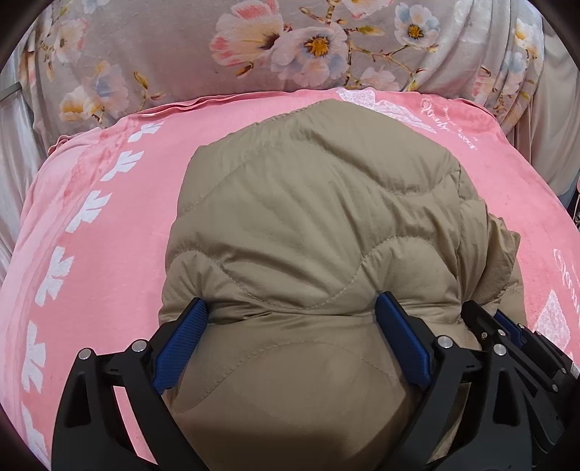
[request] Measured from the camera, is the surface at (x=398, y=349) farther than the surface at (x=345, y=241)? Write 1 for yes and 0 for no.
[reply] 0
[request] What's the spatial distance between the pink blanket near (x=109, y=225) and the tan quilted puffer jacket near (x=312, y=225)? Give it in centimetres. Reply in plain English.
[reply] Best guess: 33.6 cm.
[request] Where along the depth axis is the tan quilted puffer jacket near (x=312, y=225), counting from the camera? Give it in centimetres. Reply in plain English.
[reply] Maybe 10.1 cm.
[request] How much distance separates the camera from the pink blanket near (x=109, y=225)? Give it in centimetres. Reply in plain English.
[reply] Its depth is about 26.5 cm.
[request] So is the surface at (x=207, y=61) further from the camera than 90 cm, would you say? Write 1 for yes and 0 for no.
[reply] 0
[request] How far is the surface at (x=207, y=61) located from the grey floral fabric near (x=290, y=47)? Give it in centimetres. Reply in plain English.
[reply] I'd say 20.8 cm.
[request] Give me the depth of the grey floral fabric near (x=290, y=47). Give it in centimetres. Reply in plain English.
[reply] Roughly 40.4 cm from the viewpoint.
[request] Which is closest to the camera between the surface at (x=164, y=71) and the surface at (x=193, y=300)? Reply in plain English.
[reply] Pretty sure it's the surface at (x=193, y=300).
